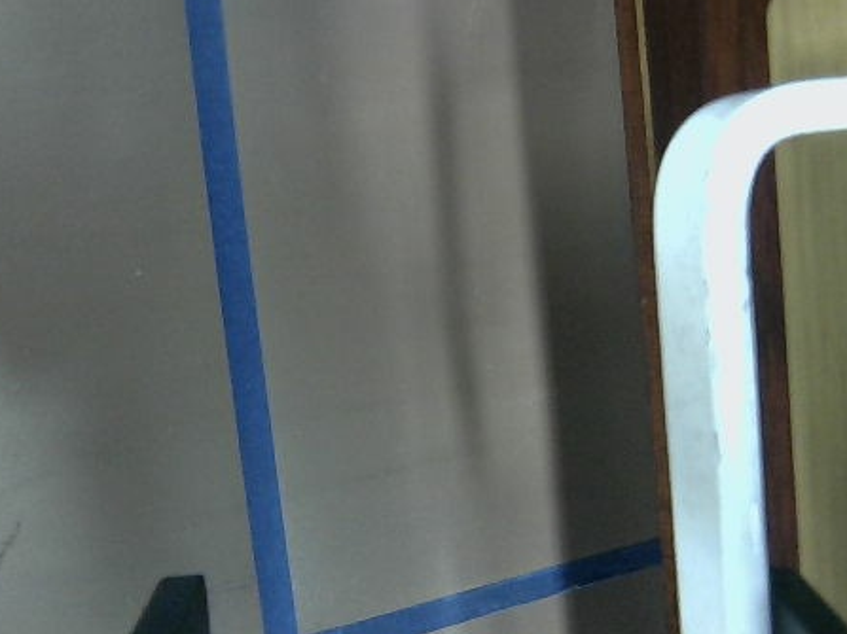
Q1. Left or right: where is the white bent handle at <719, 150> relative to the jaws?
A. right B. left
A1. A.

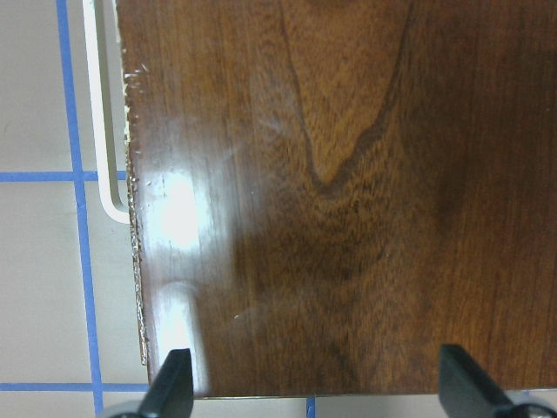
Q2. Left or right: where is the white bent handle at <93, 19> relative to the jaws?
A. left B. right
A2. A.

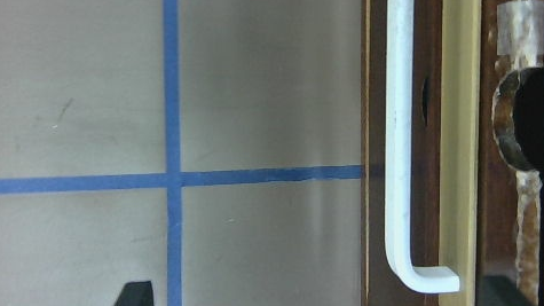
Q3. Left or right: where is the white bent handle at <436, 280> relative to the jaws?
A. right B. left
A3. A.

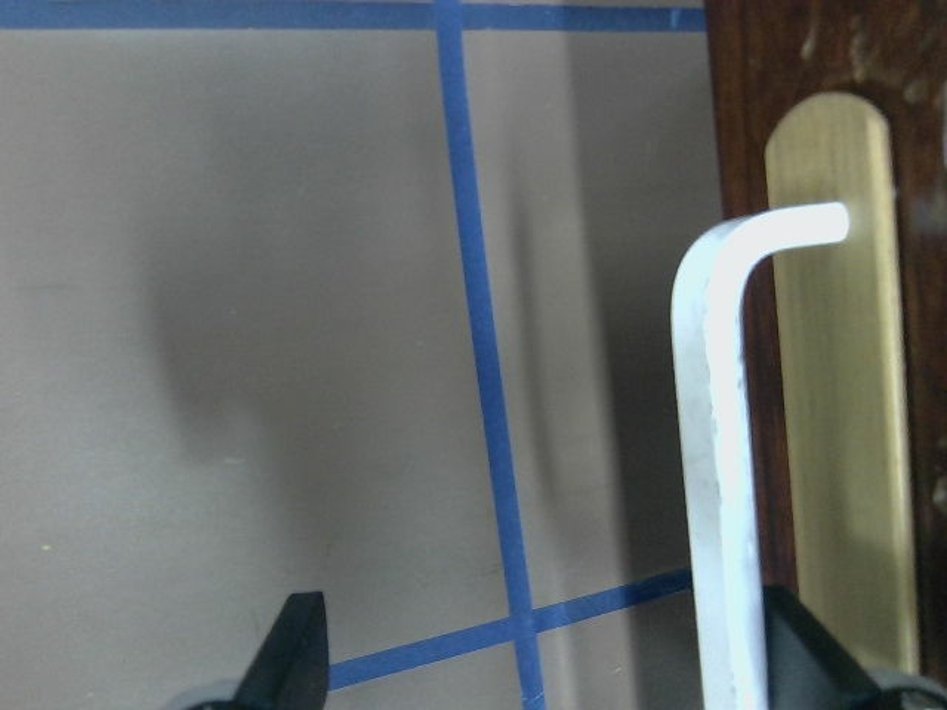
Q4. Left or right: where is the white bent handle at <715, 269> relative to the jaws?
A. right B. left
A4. A.

